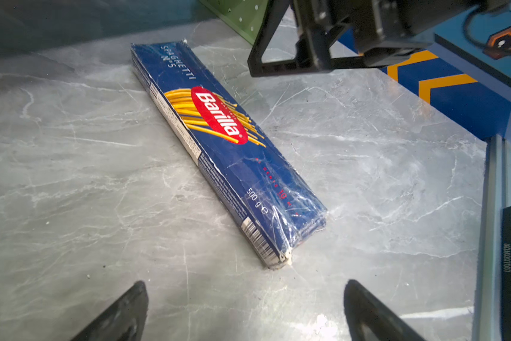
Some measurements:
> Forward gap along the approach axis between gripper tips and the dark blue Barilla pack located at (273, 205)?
0.078 m
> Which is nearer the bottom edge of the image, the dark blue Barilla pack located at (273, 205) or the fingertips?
the fingertips
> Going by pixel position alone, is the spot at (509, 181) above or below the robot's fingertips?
above
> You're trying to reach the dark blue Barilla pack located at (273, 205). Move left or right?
right
